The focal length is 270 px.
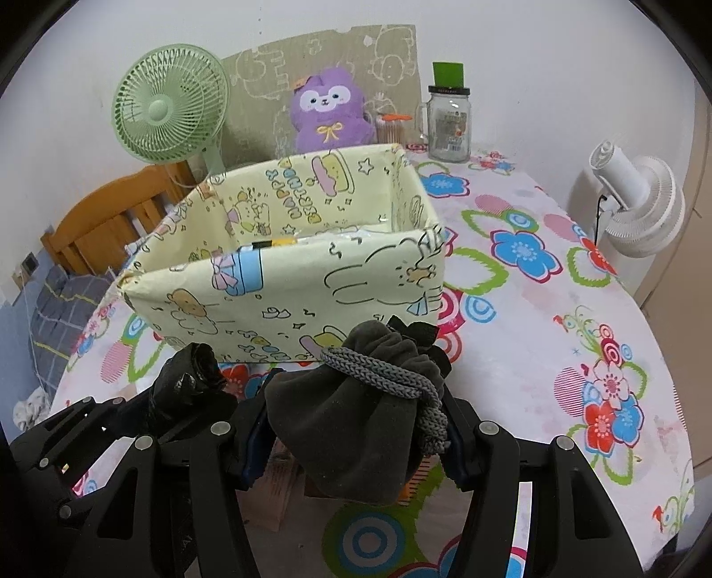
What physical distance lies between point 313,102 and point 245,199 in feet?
0.948

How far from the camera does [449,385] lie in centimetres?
16.3

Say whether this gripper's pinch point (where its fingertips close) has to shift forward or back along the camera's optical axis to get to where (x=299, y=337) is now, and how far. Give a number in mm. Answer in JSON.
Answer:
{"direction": "forward", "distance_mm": 29}

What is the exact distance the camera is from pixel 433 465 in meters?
0.131

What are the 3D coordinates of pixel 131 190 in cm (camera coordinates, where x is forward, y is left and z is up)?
(51.6, 61.0, 31.5)

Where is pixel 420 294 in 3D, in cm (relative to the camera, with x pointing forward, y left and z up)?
(13.4, -3.3, 0.5)

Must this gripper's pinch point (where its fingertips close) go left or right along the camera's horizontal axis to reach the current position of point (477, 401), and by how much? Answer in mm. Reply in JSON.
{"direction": "right", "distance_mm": 76}

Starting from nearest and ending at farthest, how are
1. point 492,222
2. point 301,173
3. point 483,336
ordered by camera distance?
point 483,336
point 301,173
point 492,222

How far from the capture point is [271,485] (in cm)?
12.9

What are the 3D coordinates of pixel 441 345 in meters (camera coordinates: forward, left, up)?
(0.184, -0.061, -0.029)

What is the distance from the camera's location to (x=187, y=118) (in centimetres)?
28.1

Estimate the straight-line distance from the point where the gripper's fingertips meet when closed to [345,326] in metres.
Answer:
0.033

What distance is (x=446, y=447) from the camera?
0.232ft

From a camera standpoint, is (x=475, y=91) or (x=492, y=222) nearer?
(x=492, y=222)

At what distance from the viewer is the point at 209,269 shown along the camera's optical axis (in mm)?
117

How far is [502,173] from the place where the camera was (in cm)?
37.1

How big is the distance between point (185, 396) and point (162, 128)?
417mm

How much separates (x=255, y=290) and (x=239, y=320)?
0.100 ft

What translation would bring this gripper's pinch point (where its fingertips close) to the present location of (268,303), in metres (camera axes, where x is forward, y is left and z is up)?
(0.005, 0.045, 0.037)

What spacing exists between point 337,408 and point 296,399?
0.013 meters

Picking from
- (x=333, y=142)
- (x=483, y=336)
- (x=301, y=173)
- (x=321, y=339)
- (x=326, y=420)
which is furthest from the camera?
(x=333, y=142)

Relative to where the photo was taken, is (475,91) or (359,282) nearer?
(359,282)

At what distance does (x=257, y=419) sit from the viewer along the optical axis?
78 millimetres

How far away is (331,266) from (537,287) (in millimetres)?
194

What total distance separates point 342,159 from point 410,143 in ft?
1.169

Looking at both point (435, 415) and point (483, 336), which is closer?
point (435, 415)

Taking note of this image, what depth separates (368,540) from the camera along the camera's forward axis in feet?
0.349
